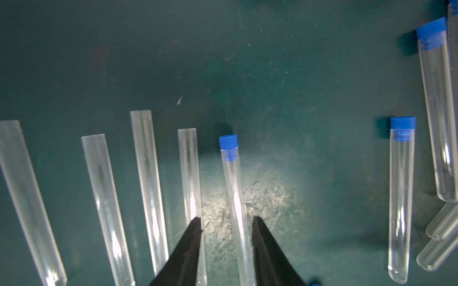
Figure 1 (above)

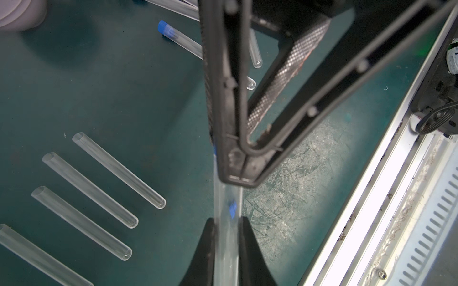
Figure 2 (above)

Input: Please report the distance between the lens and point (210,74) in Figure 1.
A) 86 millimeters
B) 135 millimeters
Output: B
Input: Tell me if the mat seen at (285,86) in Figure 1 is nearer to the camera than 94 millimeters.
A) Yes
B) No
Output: B
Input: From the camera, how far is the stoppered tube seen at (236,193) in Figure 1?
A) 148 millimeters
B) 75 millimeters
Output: A
